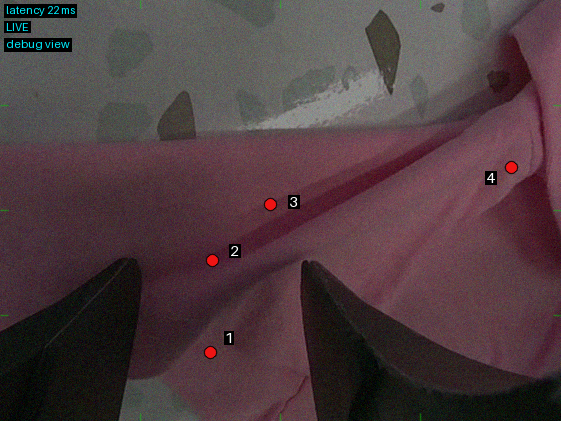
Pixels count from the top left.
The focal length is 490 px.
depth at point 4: 18.0 cm.
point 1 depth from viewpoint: 17.0 cm.
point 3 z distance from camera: 15.9 cm.
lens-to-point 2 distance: 15.8 cm.
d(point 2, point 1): 3.5 cm.
